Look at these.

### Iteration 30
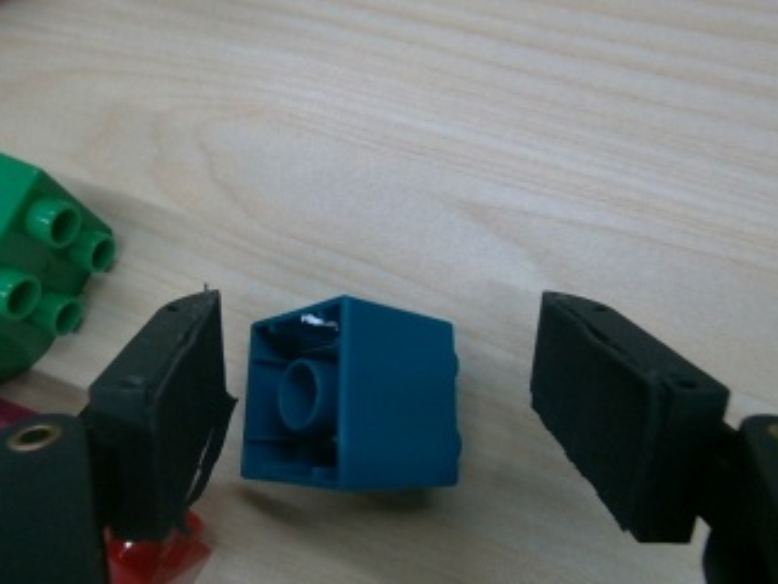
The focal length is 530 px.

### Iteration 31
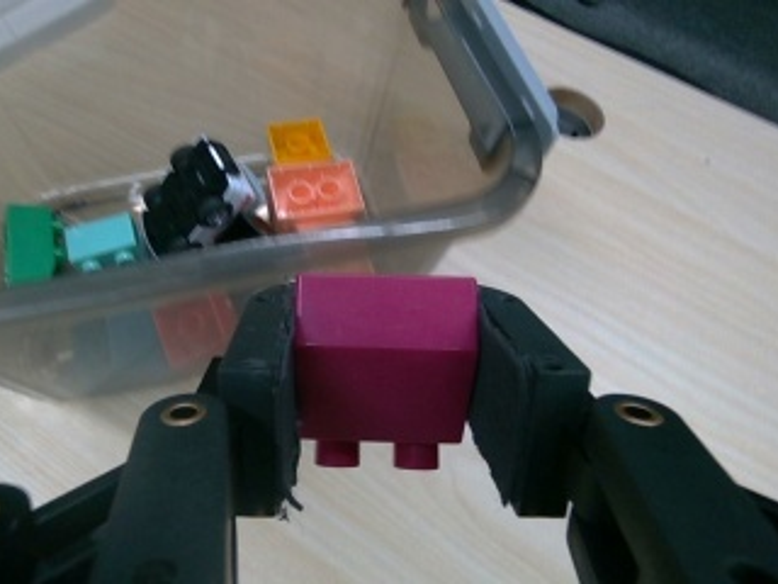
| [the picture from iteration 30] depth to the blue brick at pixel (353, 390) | 9.4 cm. |
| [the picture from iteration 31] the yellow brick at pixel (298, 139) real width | 3.4 cm. |
